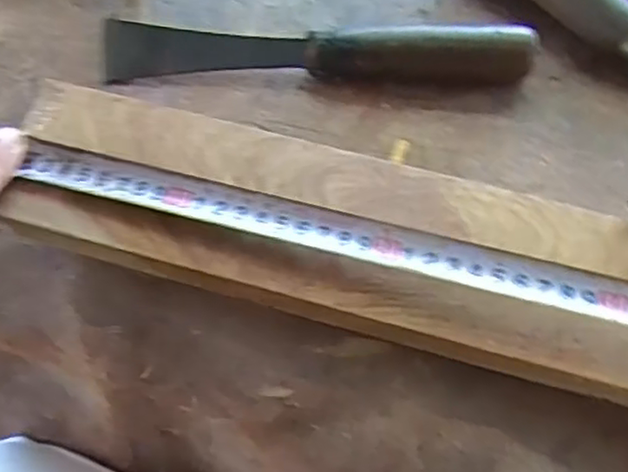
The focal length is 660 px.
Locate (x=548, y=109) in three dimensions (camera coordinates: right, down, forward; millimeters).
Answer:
(132, -71, 373)

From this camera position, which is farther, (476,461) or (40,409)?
(40,409)

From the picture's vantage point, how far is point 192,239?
30.5 cm

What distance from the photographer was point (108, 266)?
0.332 meters

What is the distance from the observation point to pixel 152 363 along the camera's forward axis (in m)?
0.361

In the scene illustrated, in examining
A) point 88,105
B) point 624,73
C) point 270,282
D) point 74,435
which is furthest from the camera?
point 74,435

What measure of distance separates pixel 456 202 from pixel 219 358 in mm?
150

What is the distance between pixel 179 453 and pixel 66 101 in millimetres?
226

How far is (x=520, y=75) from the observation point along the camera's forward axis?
364 millimetres

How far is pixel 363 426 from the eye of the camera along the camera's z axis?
14.02 inches

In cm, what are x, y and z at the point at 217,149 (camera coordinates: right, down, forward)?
(-4.8, -4.3, 32.7)

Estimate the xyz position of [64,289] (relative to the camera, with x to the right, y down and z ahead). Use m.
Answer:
(-0.131, 0.028, 0.348)

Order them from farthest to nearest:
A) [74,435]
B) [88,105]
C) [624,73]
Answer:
[74,435], [624,73], [88,105]

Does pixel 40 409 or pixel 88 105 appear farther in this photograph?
pixel 40 409

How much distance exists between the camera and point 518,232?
30.7 centimetres

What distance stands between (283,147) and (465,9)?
157mm

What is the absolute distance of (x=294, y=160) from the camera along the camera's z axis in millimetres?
326

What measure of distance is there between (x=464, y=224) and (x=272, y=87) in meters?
0.139

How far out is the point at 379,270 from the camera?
0.972 feet

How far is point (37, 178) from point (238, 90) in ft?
0.391

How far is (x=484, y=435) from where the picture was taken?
336mm

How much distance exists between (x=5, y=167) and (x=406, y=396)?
0.224 meters
